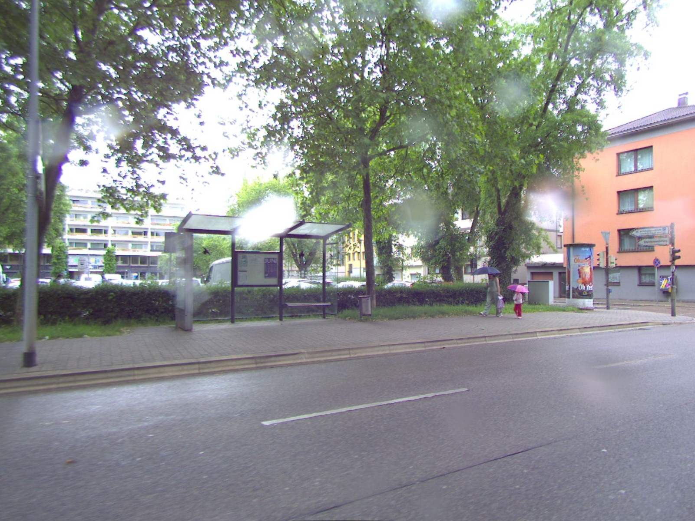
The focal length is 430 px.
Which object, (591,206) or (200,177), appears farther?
(591,206)

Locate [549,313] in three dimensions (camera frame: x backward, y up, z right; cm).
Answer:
(-1534, -183, 719)

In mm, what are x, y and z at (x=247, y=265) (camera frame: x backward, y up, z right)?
(-12651, -156, -2957)

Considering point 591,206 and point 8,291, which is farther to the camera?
point 591,206

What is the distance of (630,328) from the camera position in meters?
12.9

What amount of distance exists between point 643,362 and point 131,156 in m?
14.6

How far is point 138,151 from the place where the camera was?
13.3 metres

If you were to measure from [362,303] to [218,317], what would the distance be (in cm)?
429

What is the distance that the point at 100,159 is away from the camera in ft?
48.2

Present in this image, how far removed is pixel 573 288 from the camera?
21.6m

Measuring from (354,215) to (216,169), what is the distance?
6.06m

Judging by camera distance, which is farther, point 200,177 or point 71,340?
point 200,177

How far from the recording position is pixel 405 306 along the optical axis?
14732mm

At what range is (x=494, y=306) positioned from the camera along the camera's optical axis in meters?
15.1

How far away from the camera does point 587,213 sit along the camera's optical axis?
34046mm

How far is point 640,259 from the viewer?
30.9m

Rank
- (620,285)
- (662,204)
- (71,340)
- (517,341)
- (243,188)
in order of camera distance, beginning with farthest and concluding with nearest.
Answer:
1. (243,188)
2. (620,285)
3. (662,204)
4. (517,341)
5. (71,340)

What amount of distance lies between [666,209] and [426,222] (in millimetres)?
17522

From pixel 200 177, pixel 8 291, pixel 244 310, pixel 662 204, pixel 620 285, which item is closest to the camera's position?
pixel 8 291

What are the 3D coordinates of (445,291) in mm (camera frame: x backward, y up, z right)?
(-18964, -1306, 4299)

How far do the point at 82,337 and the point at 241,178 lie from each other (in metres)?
38.3

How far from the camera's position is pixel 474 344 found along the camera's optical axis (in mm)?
9852

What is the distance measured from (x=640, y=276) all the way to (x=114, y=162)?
34335mm
